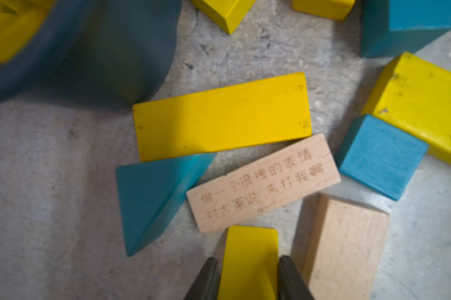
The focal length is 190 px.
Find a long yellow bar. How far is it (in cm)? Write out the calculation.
Location: (256, 113)
Endpoints: (136, 130), (308, 104)
Span in pixels = sqrt((308 - 136)**2 + (130 - 104)**2) = 174 px
Real span ~ 8.9 cm
Distance from the camera = focal length * real span / span in pixels = 190 * 8.9 / 174 = 9.7 cm
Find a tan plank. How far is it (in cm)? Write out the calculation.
Location: (293, 172)
Endpoints: (194, 214), (332, 156)
Span in pixels = sqrt((332 - 194)**2 + (214 - 156)**2) = 150 px
Real span ~ 7.4 cm
Distance from the camera = focal length * real span / span in pixels = 190 * 7.4 / 150 = 9.4 cm
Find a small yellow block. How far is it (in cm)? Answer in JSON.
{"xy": [248, 282], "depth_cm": 8.9}
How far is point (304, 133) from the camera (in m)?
0.09
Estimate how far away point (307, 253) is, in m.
0.10
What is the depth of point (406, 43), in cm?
8.7
